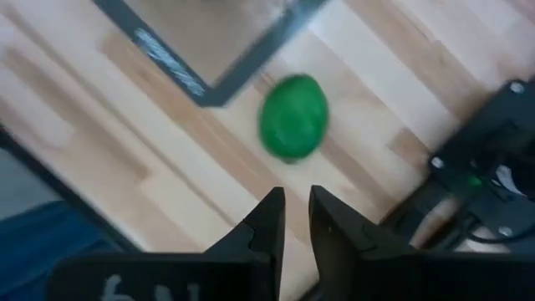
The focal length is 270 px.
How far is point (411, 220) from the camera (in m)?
0.295
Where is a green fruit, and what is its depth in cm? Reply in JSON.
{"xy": [294, 111], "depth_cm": 25.3}
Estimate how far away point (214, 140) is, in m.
0.314
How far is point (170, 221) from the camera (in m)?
0.326
